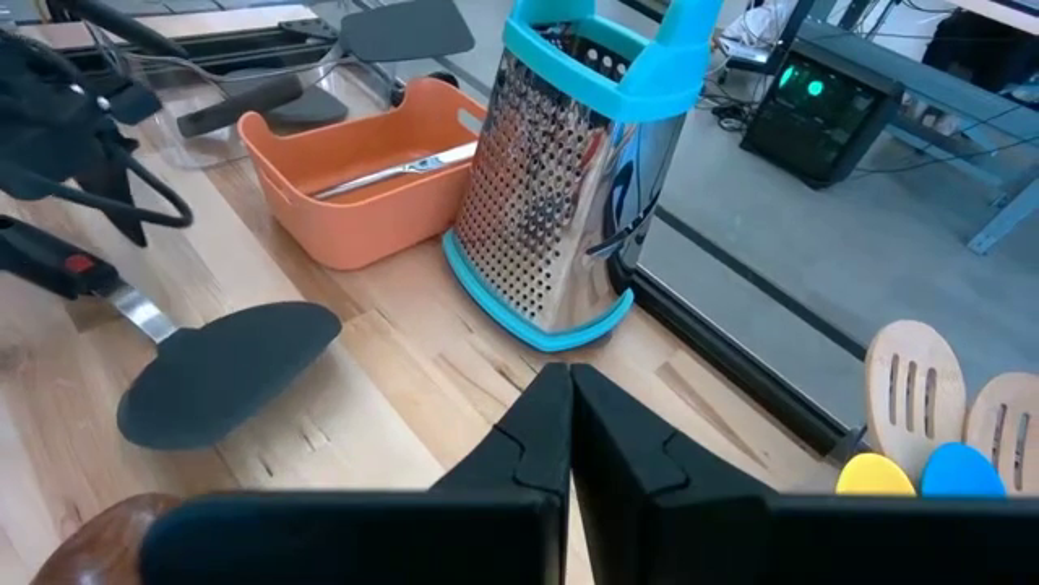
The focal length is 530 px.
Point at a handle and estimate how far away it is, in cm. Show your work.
Position in the image: (41, 259)
Edges: (43, 288), (64, 240)
Size in the image = √((64 − 43)² + (288 − 240)²) = 52 px
Physical size ≈ 3.6 cm
Distance from the camera = focal length × physical size / size in the image = 530 × 3.6 / 52 = 36.7 cm
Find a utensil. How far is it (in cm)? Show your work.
Position in the image: (914, 379)
Edges: (915, 322), (915, 478)
Size in the image = 478 − 322 = 156 px
Physical size ≈ 8.9 cm
Distance from the camera = focal length × physical size / size in the image = 530 × 8.9 / 156 = 30.2 cm
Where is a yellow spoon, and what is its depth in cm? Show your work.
Position in the image: (870, 473)
Edges: (840, 474), (905, 474)
Size in the image = 905 − 840 = 65 px
Physical size ≈ 3.3 cm
Distance from the camera = focal length × physical size / size in the image = 530 × 3.3 / 65 = 26.9 cm
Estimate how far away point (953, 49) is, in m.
2.437
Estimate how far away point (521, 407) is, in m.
0.082
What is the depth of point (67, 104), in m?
0.267
